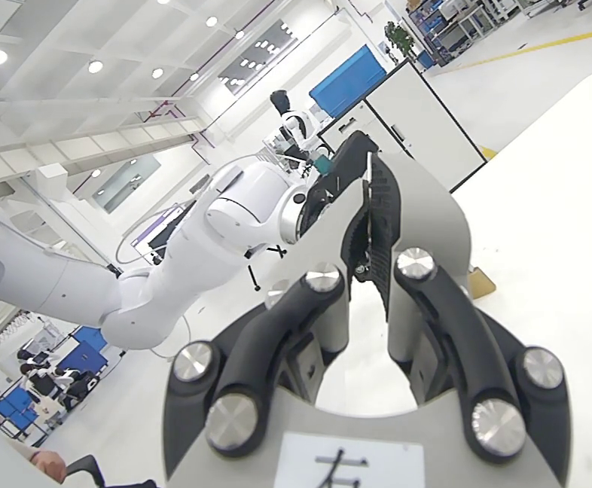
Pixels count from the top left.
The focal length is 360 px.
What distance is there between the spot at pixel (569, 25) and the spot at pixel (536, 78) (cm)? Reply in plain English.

Around 101.6 cm.

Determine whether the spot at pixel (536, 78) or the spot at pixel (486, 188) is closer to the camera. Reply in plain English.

The spot at pixel (486, 188), it seems.

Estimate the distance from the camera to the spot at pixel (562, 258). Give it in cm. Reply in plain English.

Approximately 31.7 cm.

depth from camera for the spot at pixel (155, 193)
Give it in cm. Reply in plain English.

The spot at pixel (155, 193) sits about 638.0 cm away.

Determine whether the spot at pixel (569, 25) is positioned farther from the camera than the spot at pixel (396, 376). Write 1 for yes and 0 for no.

1

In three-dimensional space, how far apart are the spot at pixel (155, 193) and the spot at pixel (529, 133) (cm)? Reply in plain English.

Just about 650.7 cm.

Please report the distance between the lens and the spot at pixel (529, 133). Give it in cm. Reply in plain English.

Close to 52.1 cm.

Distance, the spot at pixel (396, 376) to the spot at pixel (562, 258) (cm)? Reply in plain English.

My estimate is 21.1 cm.

